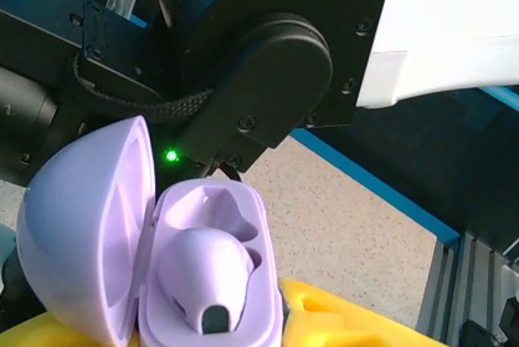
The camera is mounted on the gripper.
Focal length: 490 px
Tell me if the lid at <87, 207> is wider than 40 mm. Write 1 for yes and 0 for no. 0
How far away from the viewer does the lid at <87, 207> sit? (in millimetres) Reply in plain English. The lid at <87, 207> has a depth from the camera of 71 mm.
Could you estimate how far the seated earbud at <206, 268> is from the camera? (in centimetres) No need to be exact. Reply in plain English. The z-distance from the camera to the seated earbud at <206, 268> is 7 cm.
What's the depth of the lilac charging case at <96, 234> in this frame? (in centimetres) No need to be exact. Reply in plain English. The estimated depth of the lilac charging case at <96, 234> from the camera is 7 cm.
